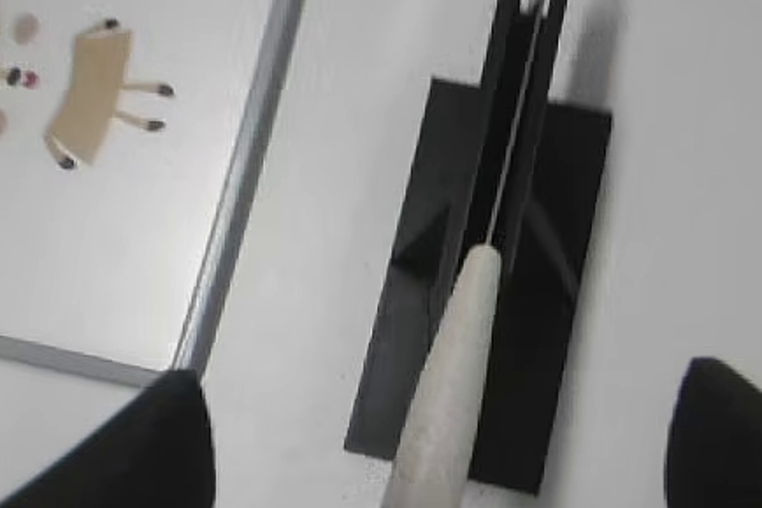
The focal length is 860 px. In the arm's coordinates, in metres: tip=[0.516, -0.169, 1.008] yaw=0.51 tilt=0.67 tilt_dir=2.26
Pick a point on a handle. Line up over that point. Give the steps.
Handle: pixel (431, 445)
Where the gripper would land: (513, 446)
Error right in the picture ≈ -0.014 m
Error up in the picture ≈ 0.000 m
Picture right, in the arm's axes = (cos(yaw), sin(yaw)) = (cos(0.51), sin(0.51)) = (0.873, 0.488)
Picture up, in the arm's axes = (-sin(yaw), cos(yaw)) = (-0.488, 0.873)
Move = error right · picture right + error up · picture up = -0.014 · (0.873, 0.488) + 0.000 · (-0.488, 0.873) = (-0.012, -0.007) m
New position = tip + move = (0.516, -0.169) + (-0.012, -0.007) = (0.504, -0.176) m
Length of the move = √((-0.012)² + (-0.007)²) = 0.014 m
Already lined up (within 0.02 m)? 0.014 < 0.02, so yes
